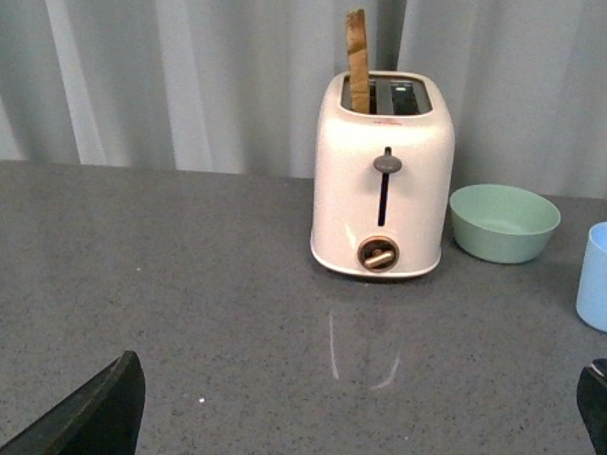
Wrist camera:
[request] which of the point at (152, 84) and the point at (532, 284) does the camera see from farther away
[reply] point at (152, 84)
[request] The point at (55, 202) or the point at (359, 318): which one is nearer the camera?
[reply] point at (359, 318)
[request] the depth at the point at (248, 196) in centimetres? Round it.
[reply] 74
[request] depth from camera for the point at (280, 14)
Report lengths in centimetres. Round it.
[reply] 70
[request] Where along the depth axis is the point at (300, 115), counting from the camera in centimetres? Round it.
[reply] 74
